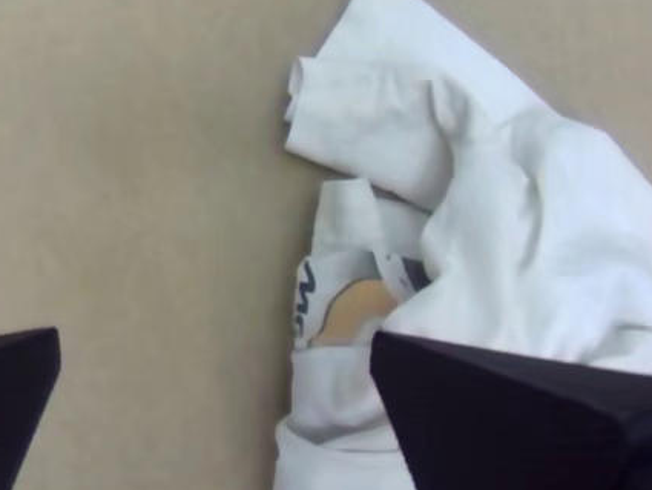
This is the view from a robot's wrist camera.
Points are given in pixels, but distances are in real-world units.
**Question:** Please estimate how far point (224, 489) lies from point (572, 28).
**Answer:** 0.380 metres

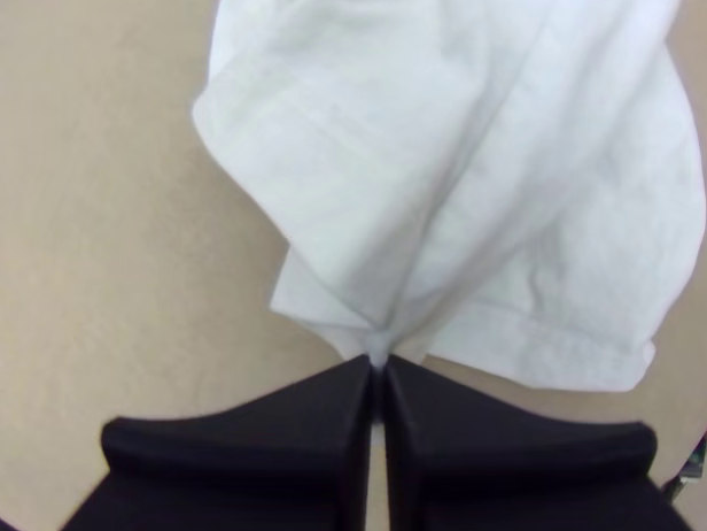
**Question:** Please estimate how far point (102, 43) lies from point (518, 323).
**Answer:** 0.290 metres

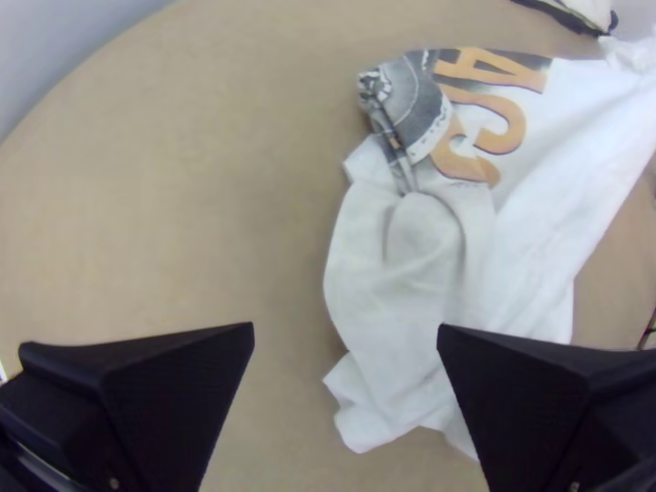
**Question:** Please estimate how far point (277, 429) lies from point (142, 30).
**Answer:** 0.492 metres

